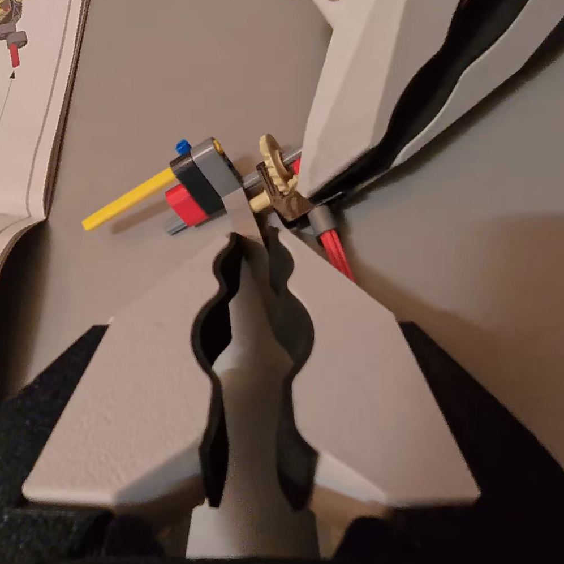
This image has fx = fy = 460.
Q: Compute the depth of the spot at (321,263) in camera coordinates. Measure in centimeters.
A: That's 11.6 cm.
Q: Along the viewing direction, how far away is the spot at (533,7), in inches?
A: 4.8 in or so.
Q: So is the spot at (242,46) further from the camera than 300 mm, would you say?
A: No
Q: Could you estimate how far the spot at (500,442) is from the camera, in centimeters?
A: It's roughly 7.4 cm from the lens.
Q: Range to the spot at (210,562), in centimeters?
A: About 5.2 cm from the camera.
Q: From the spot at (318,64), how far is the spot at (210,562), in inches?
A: Roughly 6.2 in.
